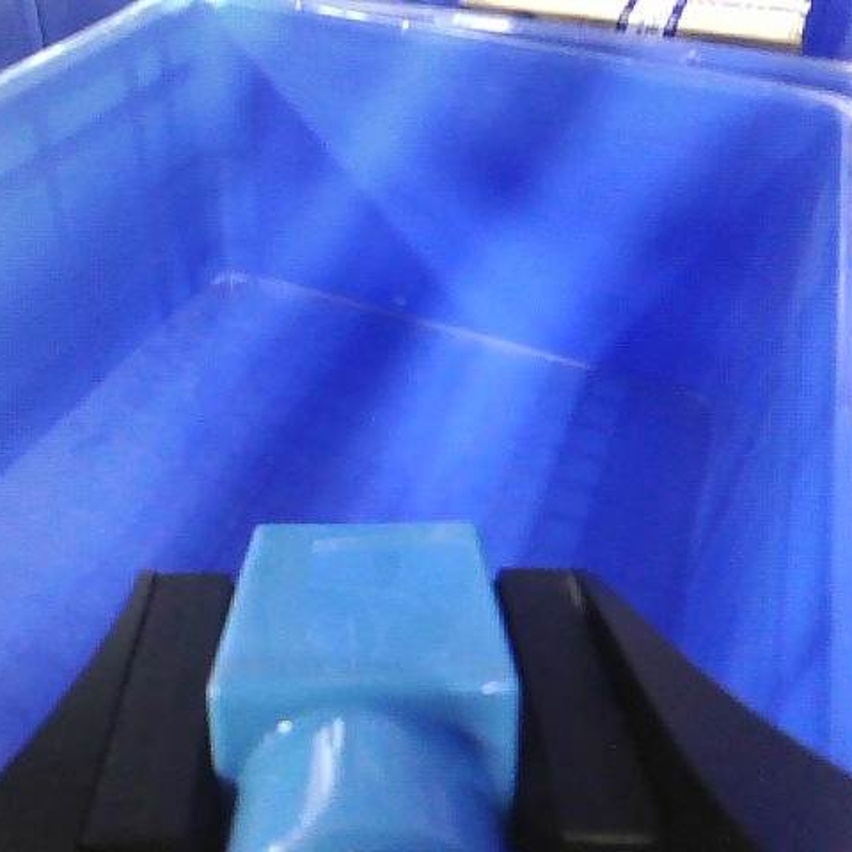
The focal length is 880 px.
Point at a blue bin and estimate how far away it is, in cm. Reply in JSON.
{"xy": [144, 302], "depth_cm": 46.3}
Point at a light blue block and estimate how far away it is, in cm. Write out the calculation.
Position in the image: (366, 682)
Edge pixels: (210, 687), (517, 687)
Apparent span = 517 - 210 = 307 px
Physical span ~ 2.9 cm
Distance = focal length * physical span / apparent span = 880 * 2.9 / 307 = 8.3 cm
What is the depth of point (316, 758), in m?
0.079
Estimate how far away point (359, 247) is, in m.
0.482
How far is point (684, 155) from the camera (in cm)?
39.4
